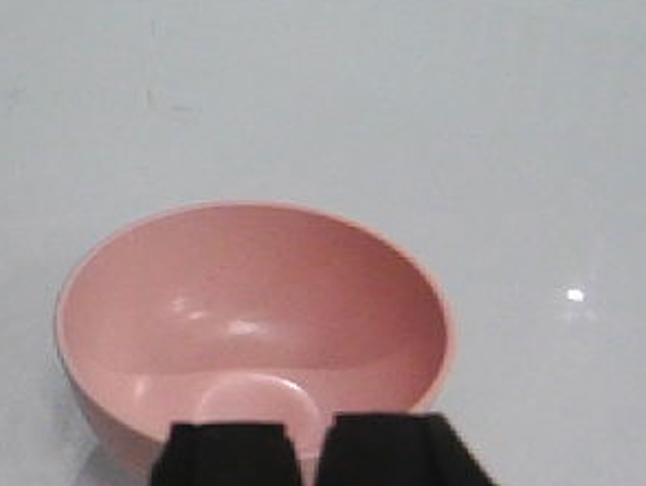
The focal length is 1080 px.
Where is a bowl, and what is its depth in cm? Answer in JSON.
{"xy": [225, 308], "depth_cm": 41.8}
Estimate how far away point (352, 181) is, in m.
0.55
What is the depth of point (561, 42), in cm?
70.1
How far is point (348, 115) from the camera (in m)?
0.60
